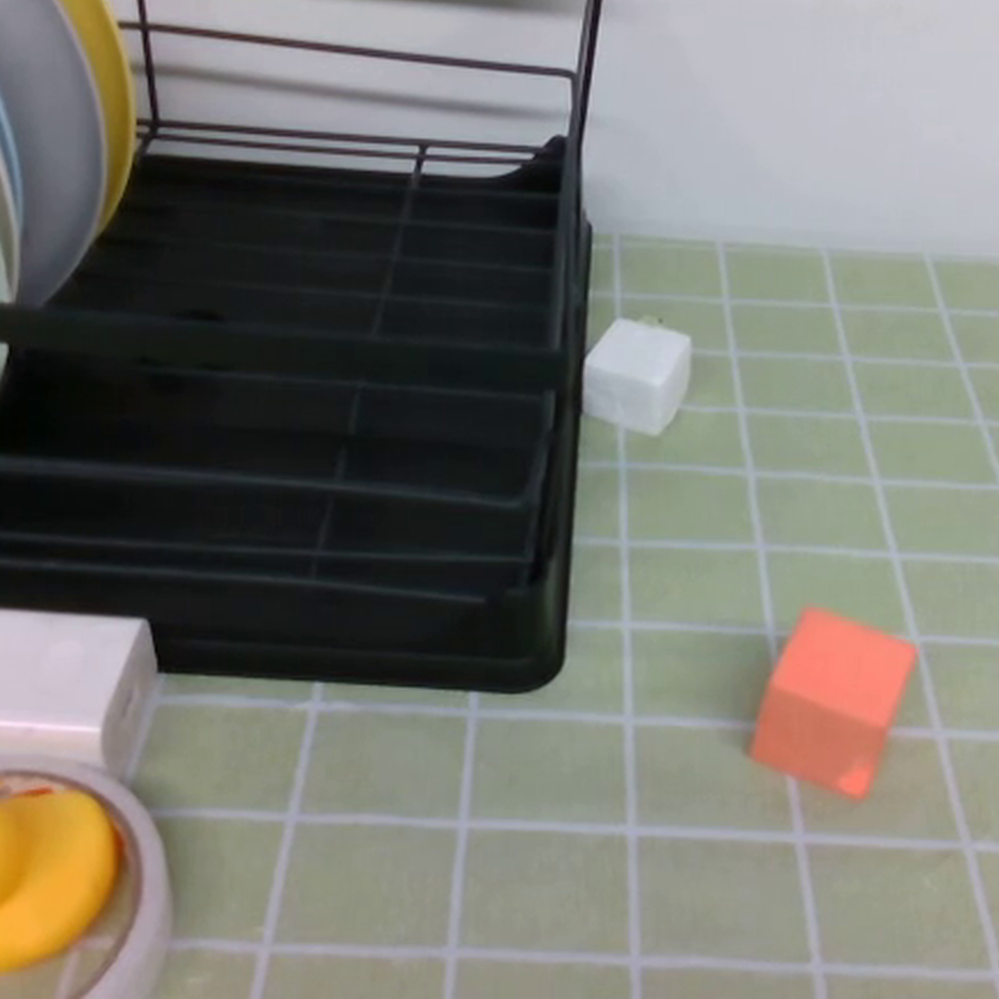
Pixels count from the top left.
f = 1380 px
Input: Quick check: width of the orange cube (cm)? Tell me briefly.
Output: To fit around the orange cube, the fingers should spread 3.7 cm.
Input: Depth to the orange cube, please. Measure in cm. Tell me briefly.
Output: Along the camera's viewing axis, the orange cube is 40.4 cm out.
